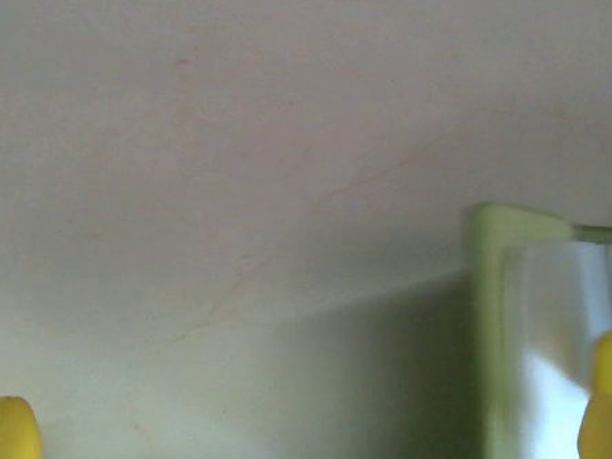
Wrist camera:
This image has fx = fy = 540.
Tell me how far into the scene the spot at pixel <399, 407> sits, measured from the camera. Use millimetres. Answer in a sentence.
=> The range from the camera to the spot at pixel <399, 407> is 135 millimetres.
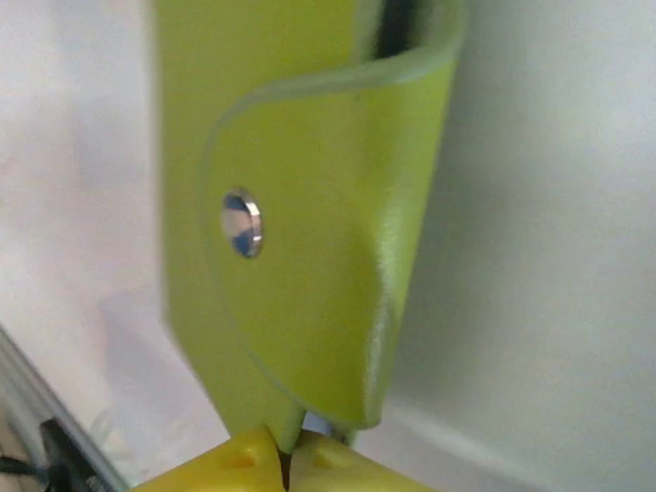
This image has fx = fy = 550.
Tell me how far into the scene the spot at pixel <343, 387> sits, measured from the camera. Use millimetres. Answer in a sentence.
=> The range from the camera to the spot at pixel <343, 387> is 76 millimetres.
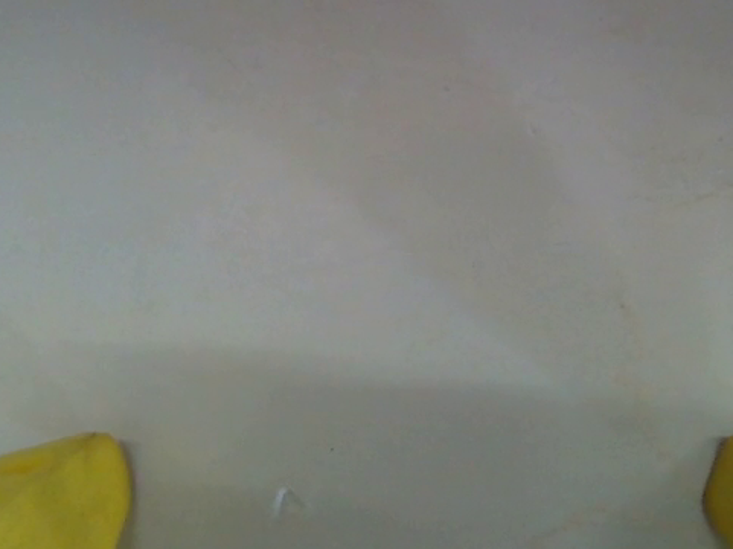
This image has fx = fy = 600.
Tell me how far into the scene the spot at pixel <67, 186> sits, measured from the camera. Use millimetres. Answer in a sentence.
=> The range from the camera to the spot at pixel <67, 186> is 98 millimetres.
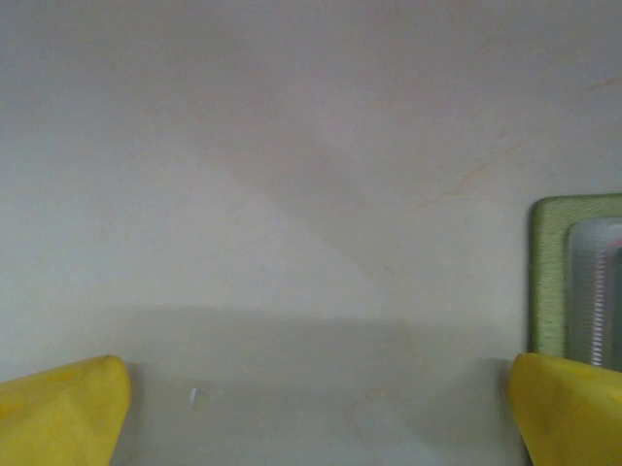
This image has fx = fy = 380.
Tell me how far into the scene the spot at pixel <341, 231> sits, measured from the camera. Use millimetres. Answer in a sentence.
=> The range from the camera to the spot at pixel <341, 231> is 97 millimetres.
